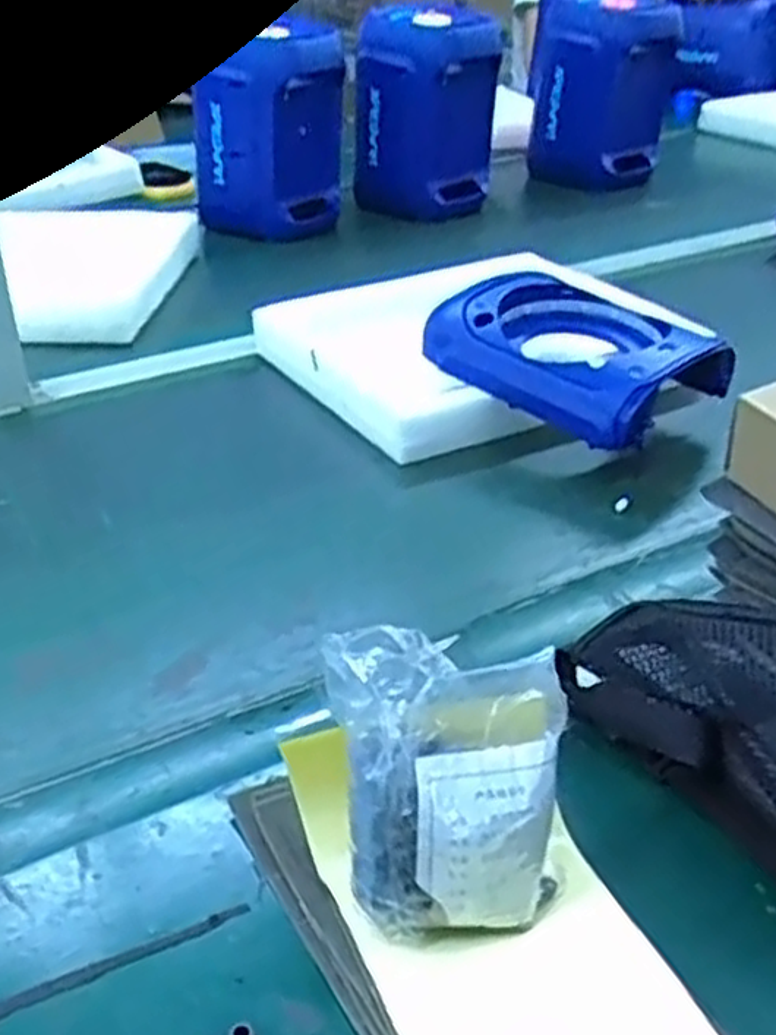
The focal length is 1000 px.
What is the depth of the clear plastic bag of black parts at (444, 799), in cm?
43.6
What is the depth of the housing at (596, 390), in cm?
86.8
